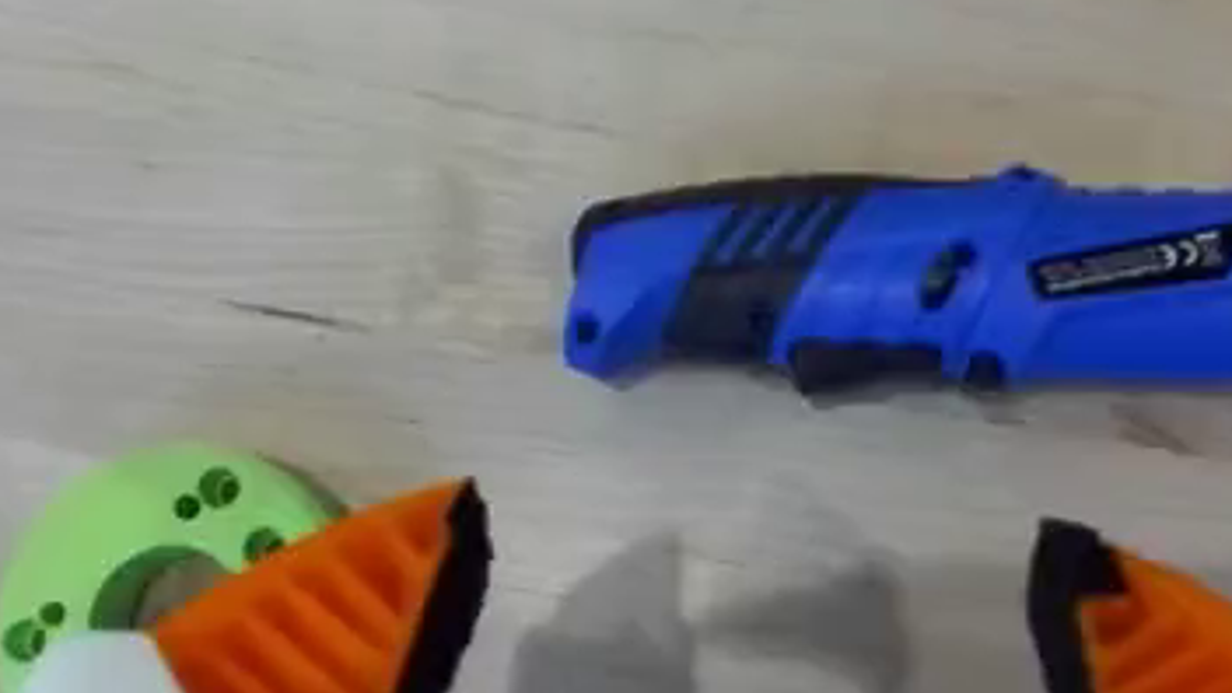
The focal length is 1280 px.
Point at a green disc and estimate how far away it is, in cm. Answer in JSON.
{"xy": [183, 502], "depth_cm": 31.1}
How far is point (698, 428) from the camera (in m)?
0.326
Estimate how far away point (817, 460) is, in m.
0.323
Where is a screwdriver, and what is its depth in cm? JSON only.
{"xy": [1002, 281], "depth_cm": 28.5}
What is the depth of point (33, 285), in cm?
34.0
